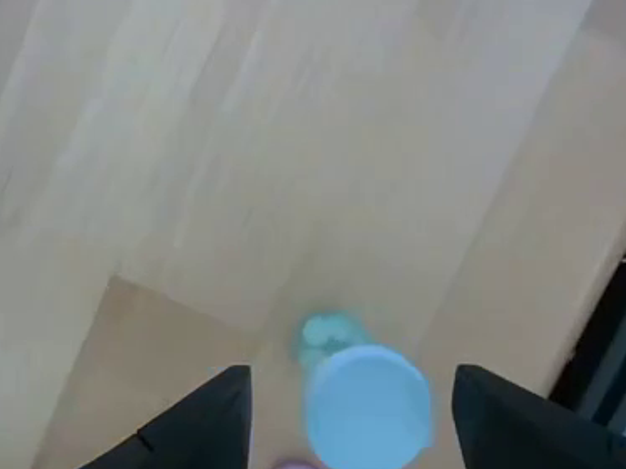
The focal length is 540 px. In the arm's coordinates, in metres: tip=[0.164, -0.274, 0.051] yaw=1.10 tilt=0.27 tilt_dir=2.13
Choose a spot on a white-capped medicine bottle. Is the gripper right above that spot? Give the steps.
White-capped medicine bottle: at (365, 412)
Going straight down, the gripper lands at: (348, 390)
Gap right in the picture ~ 0.003 m
Gap up in the picture ~ -0.004 m
Picture right, in the arm's axes = (cos(yaw), sin(yaw)) = (cos(1.10), sin(1.10)) = (0.454, 0.891)
Picture up, in the arm's axes = (-sin(yaw), cos(yaw)) = (-0.891, 0.454)
Move = gap right * picture right + gap up * picture up = 0.003 * (0.454, 0.891) + (-0.004) * (-0.891, 0.454) = (0.005, 0.001) m
Target = tip + move = (0.164, -0.274) + (0.005, 0.001) = (0.169, -0.273) m
Length of the move = sqrt(0.005**2 + 0.001**2) = 0.005 m
Lined up (within 0.02 m)? 0.005 < 0.02, so yes
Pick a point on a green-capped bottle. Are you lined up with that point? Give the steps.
Green-capped bottle: at (327, 334)
Going straight down, the gripper lands at: (348, 390)
Gap right in the picture ~ 0.006 m (measured in the arm's xy plane; from this camera angle, the point appears left of the landing spot)
Gap up in the picture ~ 0.002 m
Picture right, in the arm's axes = (cos(yaw), sin(yaw)) = (cos(1.10), sin(1.10)) = (0.454, 0.891)
Picture up, in the arm's axes = (-sin(yaw), cos(yaw)) = (-0.891, 0.454)
Move = gap right * picture right + gap up * picture up = 0.006 * (0.454, 0.891) + 0.002 * (-0.891, 0.454) = (0.001, 0.006) m
Target = tip + move = (0.164, -0.274) + (0.001, 0.006) = (0.165, -0.268) m
Length of the move = sqrt(0.001**2 + 0.006**2) = 0.006 m
Lined up (within 0.02 m)? 0.006 < 0.02, so yes
